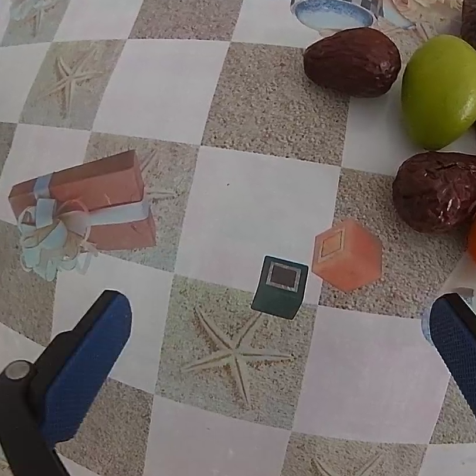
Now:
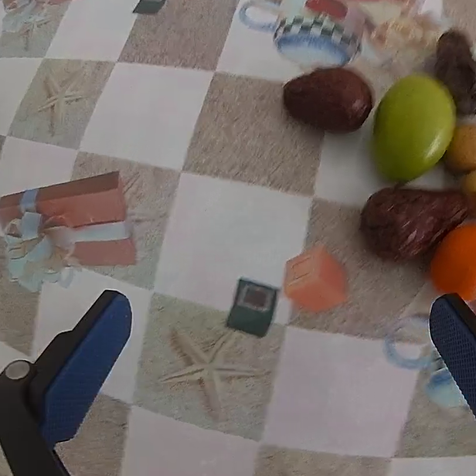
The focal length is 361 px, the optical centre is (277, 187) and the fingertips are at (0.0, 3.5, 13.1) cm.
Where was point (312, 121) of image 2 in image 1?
[336, 87]
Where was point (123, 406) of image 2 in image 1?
[145, 396]
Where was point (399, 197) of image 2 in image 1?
[433, 163]
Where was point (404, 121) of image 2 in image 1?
[434, 84]
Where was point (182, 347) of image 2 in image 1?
[206, 332]
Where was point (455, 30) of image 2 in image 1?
out of view
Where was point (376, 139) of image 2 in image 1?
[404, 103]
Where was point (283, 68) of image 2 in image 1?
[302, 34]
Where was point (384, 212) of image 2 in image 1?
[418, 179]
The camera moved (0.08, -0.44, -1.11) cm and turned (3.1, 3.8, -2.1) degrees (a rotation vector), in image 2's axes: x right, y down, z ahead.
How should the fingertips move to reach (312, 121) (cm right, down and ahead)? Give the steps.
In image 1: (336, 87)
Lens distortion: too large to triangulate
Depth ≈ 17.5 cm
Right of the camera = (x - centre x) × depth / focal length = (312 - 277) × 17.5 / 361 = 1.7 cm
Down from the camera = (y - centre y) × depth / focal length = (121 - 187) × 17.5 / 361 = -3.2 cm
From the fingertips = (right, down, depth) - fingertips = (1.7, -3.2, 17.5) - (0.0, 3.5, 13.1) = (1.7, -6.7, 4.4) cm
If I closed now, would that point be between the fingertips? no
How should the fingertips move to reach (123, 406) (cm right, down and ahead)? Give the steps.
In image 1: (145, 396)
Lens distortion: too large to triangulate
Depth ≈ 14.8 cm
Right of the camera ≈ -7.9 cm
Down from the camera ≈ 11.3 cm
From the fingertips = (right, down, depth) - fingertips = (-7.9, 11.3, 14.8) - (0.0, 3.5, 13.1) = (-7.9, 7.8, 1.7) cm
If I closed now, would that point be between the fingertips? no
